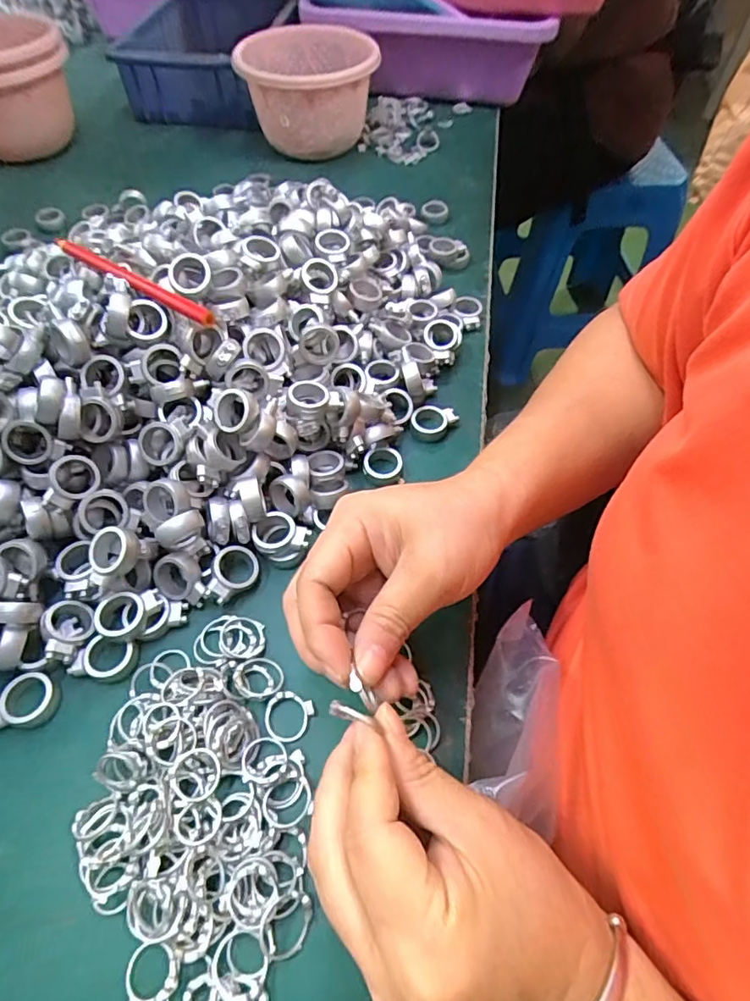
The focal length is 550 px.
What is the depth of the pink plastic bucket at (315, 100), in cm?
55.1
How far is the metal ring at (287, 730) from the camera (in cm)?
27.6
